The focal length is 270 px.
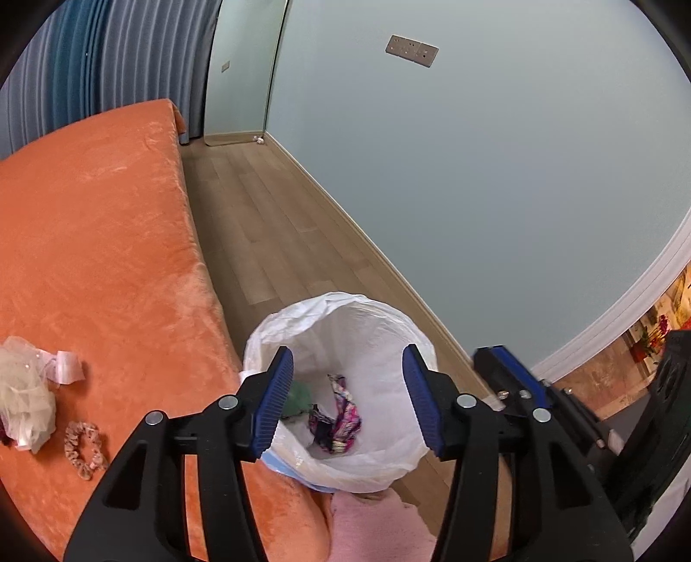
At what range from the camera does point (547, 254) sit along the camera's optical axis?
0.636 metres

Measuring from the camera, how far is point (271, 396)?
0.295 feet

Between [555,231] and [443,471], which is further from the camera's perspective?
[443,471]

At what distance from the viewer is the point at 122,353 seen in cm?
24.4

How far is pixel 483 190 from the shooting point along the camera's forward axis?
2.456 ft

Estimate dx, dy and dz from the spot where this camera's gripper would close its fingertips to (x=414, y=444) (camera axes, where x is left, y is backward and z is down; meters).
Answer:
(-0.085, -0.148, 0.167)

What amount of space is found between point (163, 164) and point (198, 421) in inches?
28.01

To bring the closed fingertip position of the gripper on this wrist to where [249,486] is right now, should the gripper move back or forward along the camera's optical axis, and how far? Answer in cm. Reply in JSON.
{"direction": "forward", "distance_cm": 7.7}

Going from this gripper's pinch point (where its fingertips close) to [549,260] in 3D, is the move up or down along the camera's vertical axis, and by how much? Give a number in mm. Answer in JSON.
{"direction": "up", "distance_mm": 98}

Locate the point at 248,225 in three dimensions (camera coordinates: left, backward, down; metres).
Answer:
(0.459, -1.175, -0.261)

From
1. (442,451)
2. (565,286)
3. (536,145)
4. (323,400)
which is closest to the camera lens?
(442,451)

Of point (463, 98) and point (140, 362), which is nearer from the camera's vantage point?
point (140, 362)

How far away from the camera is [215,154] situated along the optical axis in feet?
4.996

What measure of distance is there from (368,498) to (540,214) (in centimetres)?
81.5

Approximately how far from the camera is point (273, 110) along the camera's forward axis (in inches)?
64.60

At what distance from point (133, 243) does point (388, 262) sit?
100.8 cm

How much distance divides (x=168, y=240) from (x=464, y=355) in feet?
3.445

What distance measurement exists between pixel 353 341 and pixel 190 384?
0.862ft

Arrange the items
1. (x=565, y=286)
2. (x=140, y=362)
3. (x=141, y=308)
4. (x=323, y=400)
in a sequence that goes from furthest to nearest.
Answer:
(x=565, y=286) → (x=323, y=400) → (x=141, y=308) → (x=140, y=362)

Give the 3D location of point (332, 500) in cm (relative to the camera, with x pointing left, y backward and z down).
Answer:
(1.9, -27.8, 30.6)

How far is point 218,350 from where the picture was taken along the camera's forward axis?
30.9 cm

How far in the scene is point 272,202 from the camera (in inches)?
52.44

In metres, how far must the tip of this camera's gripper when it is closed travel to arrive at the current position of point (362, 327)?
0.280

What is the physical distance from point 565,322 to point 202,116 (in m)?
2.338

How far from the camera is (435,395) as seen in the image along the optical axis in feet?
0.283

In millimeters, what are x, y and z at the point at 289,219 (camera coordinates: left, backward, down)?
(283, -1286, -308)

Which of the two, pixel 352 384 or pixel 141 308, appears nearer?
pixel 141 308
